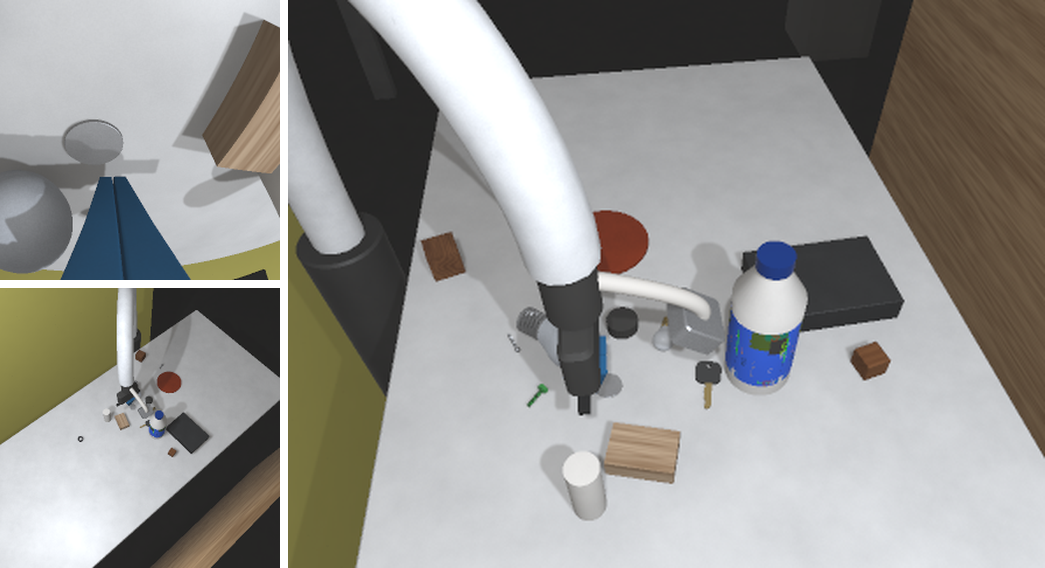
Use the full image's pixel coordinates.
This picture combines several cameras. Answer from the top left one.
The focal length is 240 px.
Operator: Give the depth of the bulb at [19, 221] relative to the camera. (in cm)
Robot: 7.5 cm.
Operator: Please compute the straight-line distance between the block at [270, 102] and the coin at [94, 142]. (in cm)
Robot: 7.1 cm.
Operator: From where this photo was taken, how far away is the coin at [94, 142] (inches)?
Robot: 3.8 in.
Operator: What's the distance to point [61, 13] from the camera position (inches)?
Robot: 2.5 in.
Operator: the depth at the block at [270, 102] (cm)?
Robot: 7.5 cm.
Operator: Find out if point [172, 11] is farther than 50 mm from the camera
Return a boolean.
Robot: True
